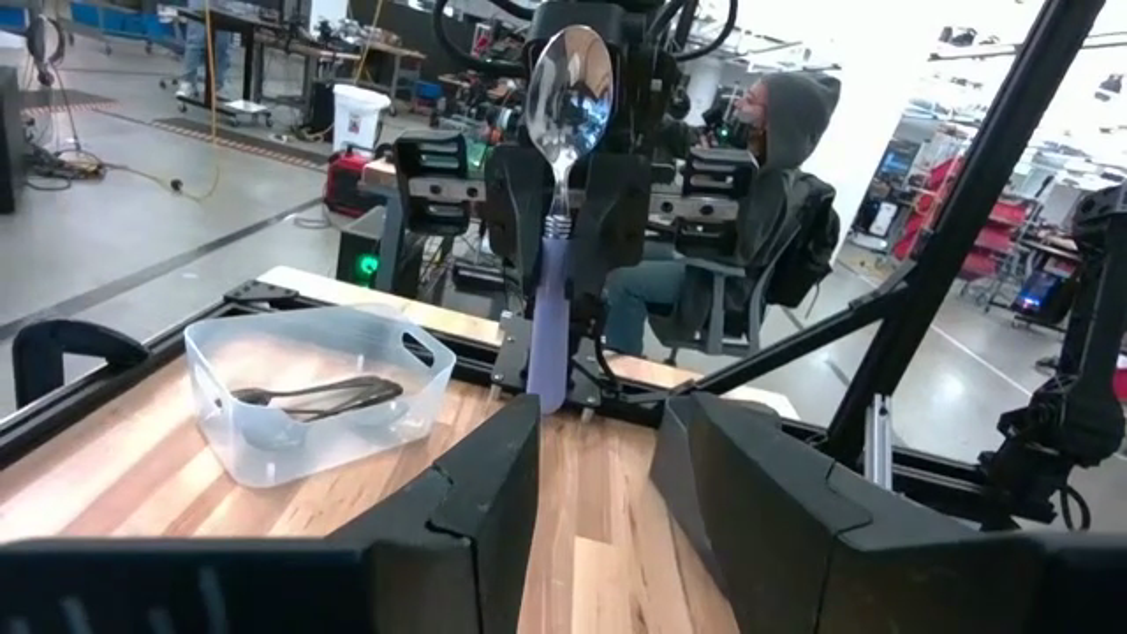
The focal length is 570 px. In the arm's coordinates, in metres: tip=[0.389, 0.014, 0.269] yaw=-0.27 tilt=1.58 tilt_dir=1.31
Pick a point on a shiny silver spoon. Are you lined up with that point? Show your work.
Shiny silver spoon: pixel (567, 106)
Going straight down, the gripper lands: below the picture
Gap right in the picture ≈ -0.025 m
Gap up in the picture ≈ 0.152 m
Picture right, in the arm's axes = (cos(yaw), sin(yaw)) = (cos(-0.27), sin(-0.27)) = (0.964, -0.267)
Picture up, in the arm's axes = (-sin(yaw), cos(yaw)) = (0.267, 0.964)
Move = gap right × picture right + gap up × picture up = -0.025 × (0.964, -0.267) + 0.152 × (0.267, 0.964) = (0.016, 0.153) m
Target = tip + move = (0.389, 0.014) + (0.016, 0.153) = (0.405, 0.167) m
Length of the move = √(0.016² + 0.153²) = 0.154 m
Lined up (within 0.02 m)? 0.154 ≥ 0.02, so no
